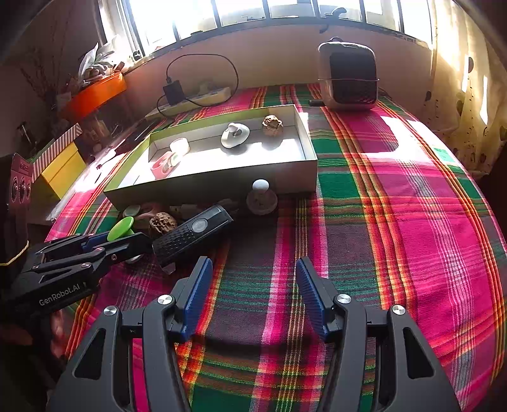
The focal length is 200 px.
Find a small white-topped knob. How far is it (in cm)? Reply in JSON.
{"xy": [261, 196], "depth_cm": 15.8}
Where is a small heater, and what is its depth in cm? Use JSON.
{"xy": [347, 76], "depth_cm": 24.0}
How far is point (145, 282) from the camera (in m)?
0.142
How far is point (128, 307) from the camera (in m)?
0.128
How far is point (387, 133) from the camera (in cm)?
22.9
